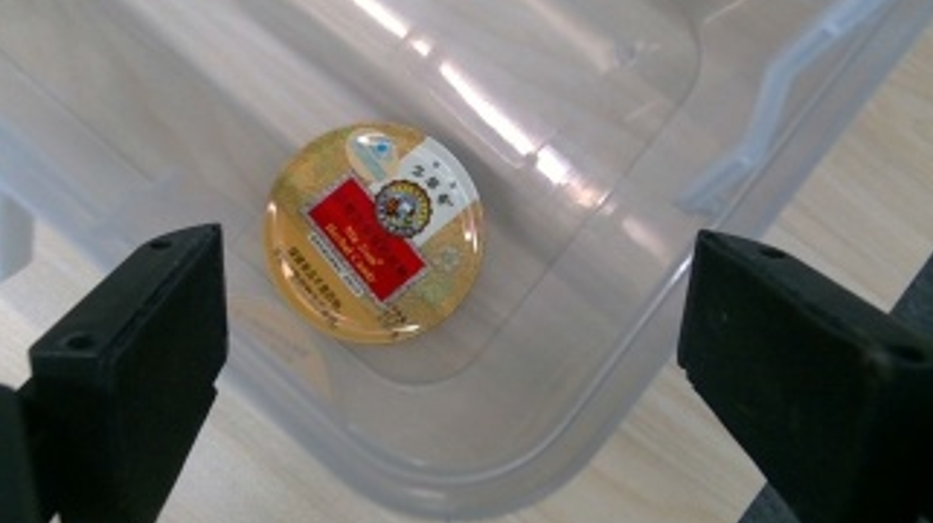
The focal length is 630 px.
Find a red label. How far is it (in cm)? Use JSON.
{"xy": [385, 262], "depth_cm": 19.7}
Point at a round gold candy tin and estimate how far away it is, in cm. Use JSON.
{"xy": [373, 219], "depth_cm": 19.8}
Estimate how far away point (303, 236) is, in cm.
19.7
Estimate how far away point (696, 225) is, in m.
0.227
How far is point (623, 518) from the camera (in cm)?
21.7
